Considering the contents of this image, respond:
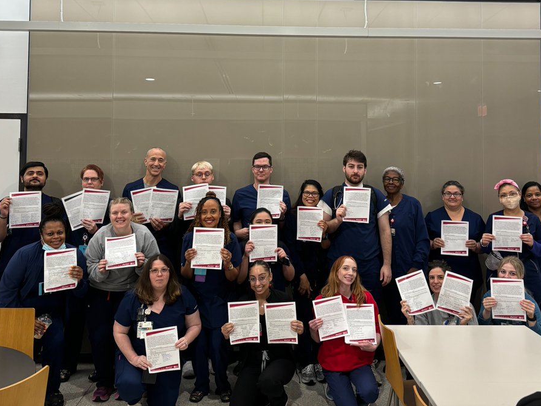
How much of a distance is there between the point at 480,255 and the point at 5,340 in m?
4.32

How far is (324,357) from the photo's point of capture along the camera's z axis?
9.89 feet

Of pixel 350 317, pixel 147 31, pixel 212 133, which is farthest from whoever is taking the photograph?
pixel 212 133

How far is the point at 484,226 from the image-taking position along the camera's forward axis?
419 cm

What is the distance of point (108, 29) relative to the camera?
371 cm

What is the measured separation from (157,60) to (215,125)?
90 cm

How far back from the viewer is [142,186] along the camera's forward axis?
4.09 m

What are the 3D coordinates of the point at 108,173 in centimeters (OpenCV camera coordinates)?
(-164, -30, 437)

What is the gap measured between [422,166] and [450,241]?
3.27 ft

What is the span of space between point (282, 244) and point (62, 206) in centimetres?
204

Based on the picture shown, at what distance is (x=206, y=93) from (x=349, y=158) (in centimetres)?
169

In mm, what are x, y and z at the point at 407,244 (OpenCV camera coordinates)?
(1265, 385, 3908)

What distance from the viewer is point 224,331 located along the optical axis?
9.54 ft

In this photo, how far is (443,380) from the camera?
6.97ft

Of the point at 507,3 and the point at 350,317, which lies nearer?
the point at 350,317

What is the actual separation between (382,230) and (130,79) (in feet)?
9.65

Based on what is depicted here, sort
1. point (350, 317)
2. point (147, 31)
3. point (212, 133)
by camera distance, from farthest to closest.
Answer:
point (212, 133) > point (147, 31) > point (350, 317)

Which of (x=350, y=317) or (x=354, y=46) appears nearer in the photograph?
(x=350, y=317)

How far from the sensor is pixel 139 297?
2888mm

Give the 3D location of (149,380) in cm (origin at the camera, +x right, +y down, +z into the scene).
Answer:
(-79, 115, 280)

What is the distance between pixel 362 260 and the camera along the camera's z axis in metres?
3.71

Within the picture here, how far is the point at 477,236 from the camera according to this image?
406cm

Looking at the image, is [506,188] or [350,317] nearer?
[350,317]
